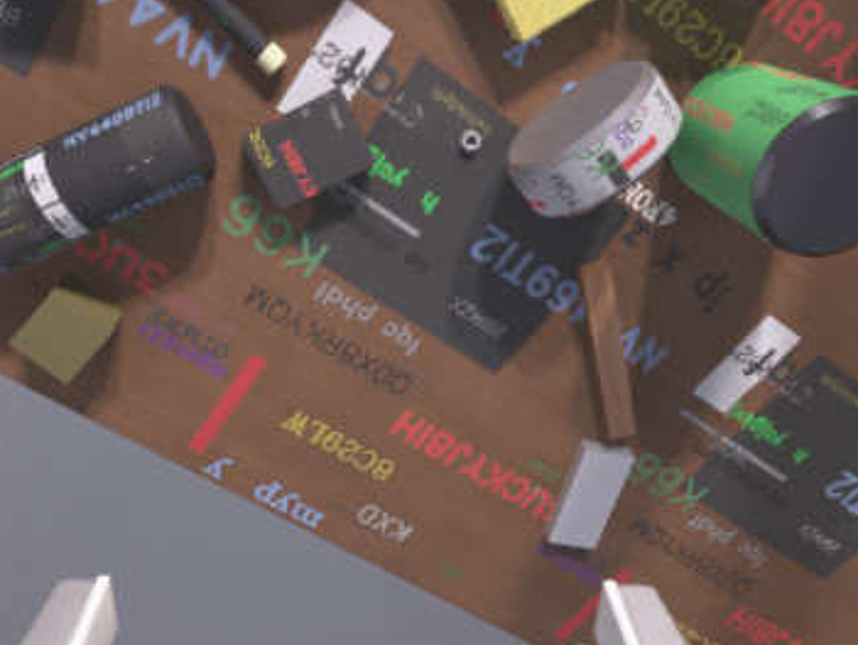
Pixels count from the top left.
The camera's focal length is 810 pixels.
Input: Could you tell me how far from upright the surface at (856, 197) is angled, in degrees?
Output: 90 degrees
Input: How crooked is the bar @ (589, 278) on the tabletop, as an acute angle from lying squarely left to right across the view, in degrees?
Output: 76 degrees
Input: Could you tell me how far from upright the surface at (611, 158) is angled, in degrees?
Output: 88 degrees
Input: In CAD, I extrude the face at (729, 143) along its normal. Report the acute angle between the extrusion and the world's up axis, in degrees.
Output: 90 degrees
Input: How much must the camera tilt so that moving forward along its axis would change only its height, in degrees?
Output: 26 degrees
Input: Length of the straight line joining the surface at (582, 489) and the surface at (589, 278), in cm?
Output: 15.7 cm
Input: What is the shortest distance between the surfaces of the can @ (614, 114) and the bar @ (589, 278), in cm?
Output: 6.1 cm
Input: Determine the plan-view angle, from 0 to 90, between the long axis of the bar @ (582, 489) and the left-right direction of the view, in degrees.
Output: 76 degrees
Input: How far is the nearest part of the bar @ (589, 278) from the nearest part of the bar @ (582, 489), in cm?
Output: 1.1 cm
